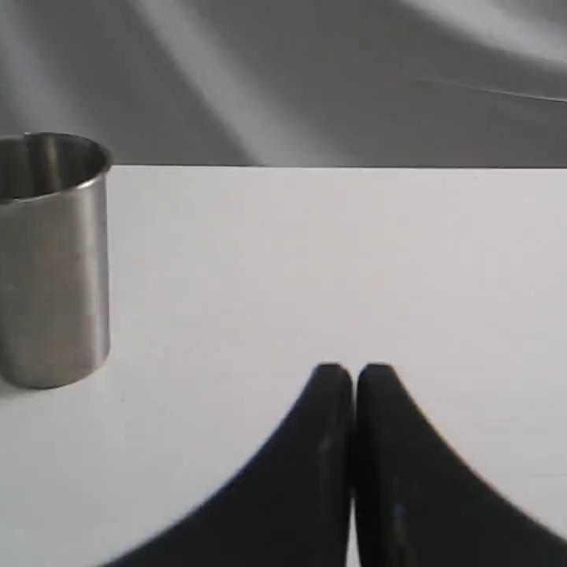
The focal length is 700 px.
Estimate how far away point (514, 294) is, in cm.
50.6
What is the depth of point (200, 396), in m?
0.387
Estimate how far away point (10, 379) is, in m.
0.381
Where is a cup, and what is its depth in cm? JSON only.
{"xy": [28, 261], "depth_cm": 33.9}
